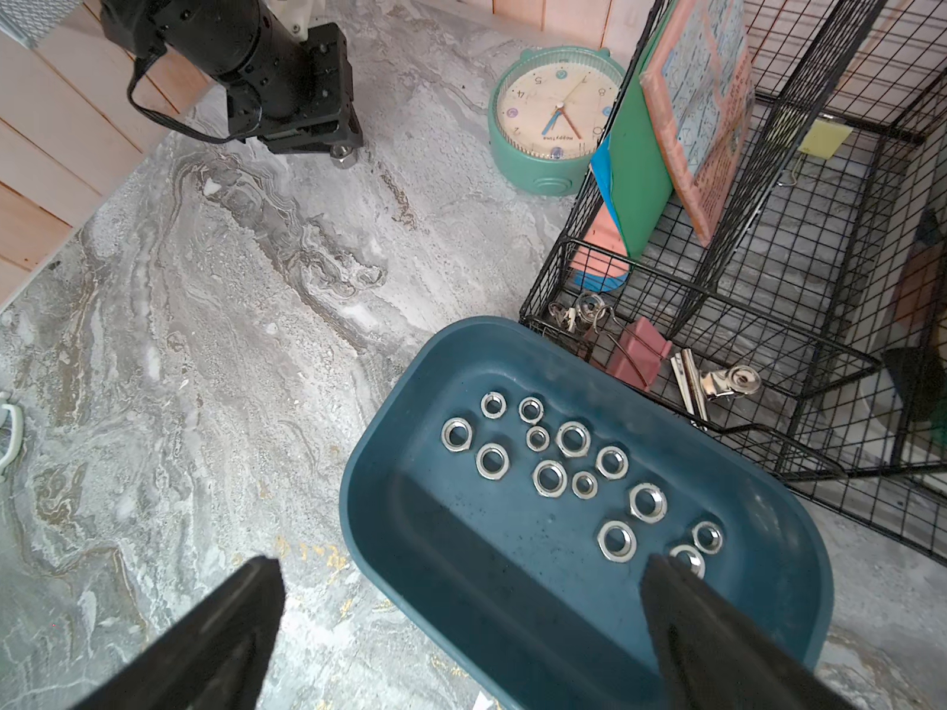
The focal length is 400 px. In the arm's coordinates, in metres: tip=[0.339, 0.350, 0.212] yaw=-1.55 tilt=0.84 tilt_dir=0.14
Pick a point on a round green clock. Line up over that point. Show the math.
Round green clock: at (553, 97)
Spot straight below the gripper: (506, 538)
Error right in the picture ≈ 0.054 m
Error up in the picture ≈ 0.337 m
Picture right, in the arm's axes = (cos(yaw), sin(yaw)) = (cos(-1.55), sin(-1.55)) = (0.021, -1.000)
Picture up, in the arm's axes = (-sin(yaw), cos(yaw)) = (1.000, 0.021)
Move = error right * picture right + error up * picture up = 0.054 * (0.021, -1.000) + 0.337 * (1.000, 0.021) = (0.338, -0.047) m
Goal = tip + move = (0.339, 0.350) + (0.338, -0.047) = (0.677, 0.303) m
Distance to move = sqrt(0.338^2 + (-0.047)^2) = 0.341 m
Lined up before the move (within 0.02 m)? 0.341 >= 0.02, so no
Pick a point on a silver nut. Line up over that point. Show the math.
Silver nut: at (620, 555)
Spot straight below the gripper: (506, 538)
Error right in the picture ≈ 0.074 m
Error up in the picture ≈ -0.009 m
Picture right, in the arm's axes = (cos(yaw), sin(yaw)) = (cos(-1.55), sin(-1.55)) = (0.021, -1.000)
Picture up, in the arm's axes = (-sin(yaw), cos(yaw)) = (1.000, 0.021)
Move = error right * picture right + error up * picture up = 0.074 * (0.021, -1.000) + (-0.009) * (1.000, 0.021) = (-0.007, -0.074) m
Goal = tip + move = (0.339, 0.350) + (-0.007, -0.074) = (0.332, 0.276) m
Distance to move = sqrt((-0.007)^2 + (-0.074)^2) = 0.074 m
Lined up before the move (within 0.02 m)? 0.074 >= 0.02, so no
